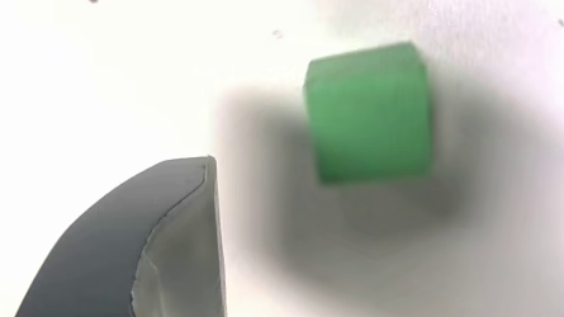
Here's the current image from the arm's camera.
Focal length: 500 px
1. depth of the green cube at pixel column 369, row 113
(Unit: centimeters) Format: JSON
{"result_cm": 16.9}
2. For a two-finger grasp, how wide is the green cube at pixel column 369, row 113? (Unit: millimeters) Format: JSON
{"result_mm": 40}
